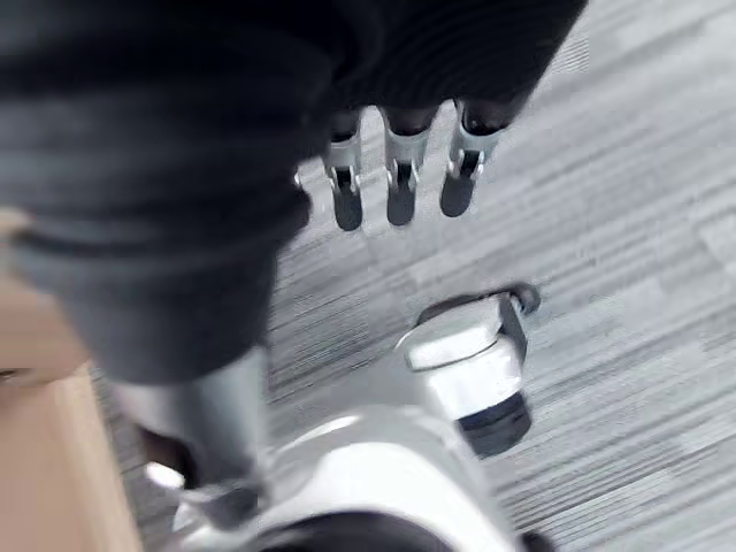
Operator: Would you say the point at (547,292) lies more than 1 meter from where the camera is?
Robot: No.
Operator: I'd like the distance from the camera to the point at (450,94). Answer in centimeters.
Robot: 8.2 centimeters.
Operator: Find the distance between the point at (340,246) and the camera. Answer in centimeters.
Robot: 58.7 centimeters.
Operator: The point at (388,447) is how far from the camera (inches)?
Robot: 5.4 inches.
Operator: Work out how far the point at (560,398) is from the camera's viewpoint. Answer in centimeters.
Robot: 52.1 centimeters.
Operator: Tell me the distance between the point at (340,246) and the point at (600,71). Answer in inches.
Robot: 19.5 inches.
